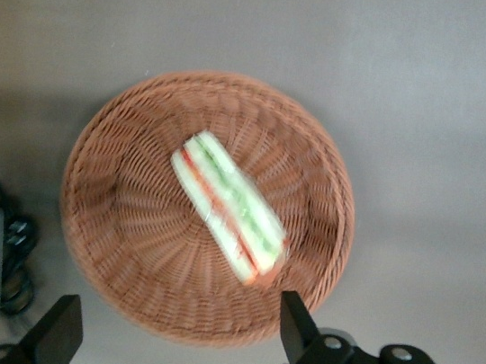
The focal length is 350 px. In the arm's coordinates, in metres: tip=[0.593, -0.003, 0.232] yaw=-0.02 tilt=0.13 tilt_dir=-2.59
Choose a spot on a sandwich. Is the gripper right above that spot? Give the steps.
Sandwich: at (229, 208)
Spot straight below the gripper: (232, 206)
Offset right in the picture ≈ -0.003 m
Offset up in the picture ≈ -0.002 m
Picture right, in the arm's axes = (cos(yaw), sin(yaw)) = (cos(-0.02), sin(-0.02)) = (1.000, -0.020)
Picture up, in the arm's axes = (-sin(yaw), cos(yaw)) = (0.020, 1.000)
Move = offset right × picture right + offset up × picture up = -0.003 × (1.000, -0.020) + (-0.002) × (0.020, 1.000) = (-0.003, -0.002) m
Target = tip + move = (0.593, -0.003) + (-0.003, -0.002) = (0.590, -0.005) m
Distance to move = √((-0.003)² + (-0.002)²) = 0.004 m
Lined up (within 0.02 m)? 0.004 < 0.02, so yes
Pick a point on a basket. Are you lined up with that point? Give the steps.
Basket: at (121, 231)
Spot straight below the gripper: (232, 206)
Offset right in the picture ≈ -0.137 m
Offset up in the picture ≈ -0.060 m
Picture right, in the arm's axes = (cos(yaw), sin(yaw)) = (cos(-0.02), sin(-0.02)) = (1.000, -0.020)
Picture up, in the arm's axes = (-sin(yaw), cos(yaw)) = (0.020, 1.000)
Move = offset right × picture right + offset up × picture up = -0.137 × (1.000, -0.020) + (-0.060) × (0.020, 1.000) = (-0.138, -0.057) m
Target = tip + move = (0.593, -0.003) + (-0.138, -0.057) = (0.455, -0.060) m
Distance to move = √((-0.138)² + (-0.057)²) = 0.149 m
Lined up (within 0.02 m)? 0.149 ≥ 0.02, so no
